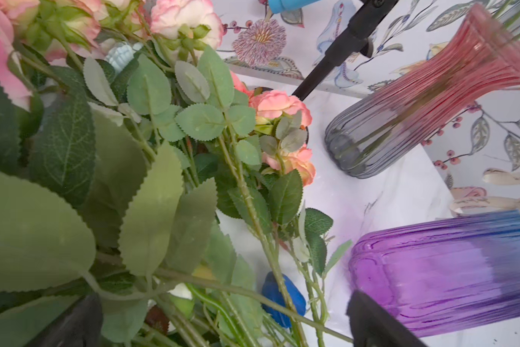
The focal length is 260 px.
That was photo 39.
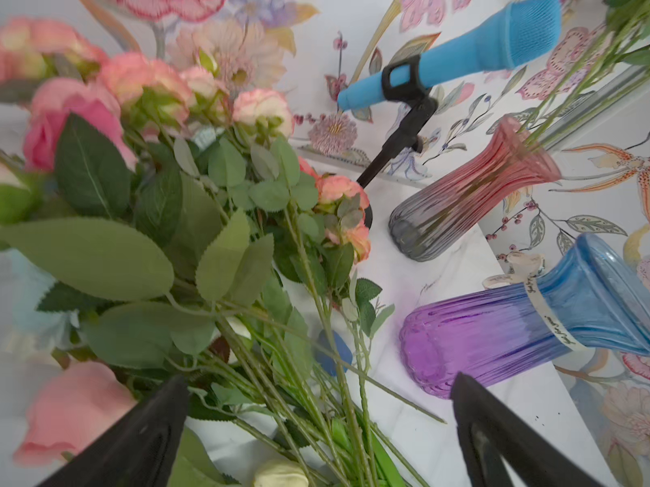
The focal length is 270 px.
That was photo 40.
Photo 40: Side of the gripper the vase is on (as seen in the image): right
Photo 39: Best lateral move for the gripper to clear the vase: left.
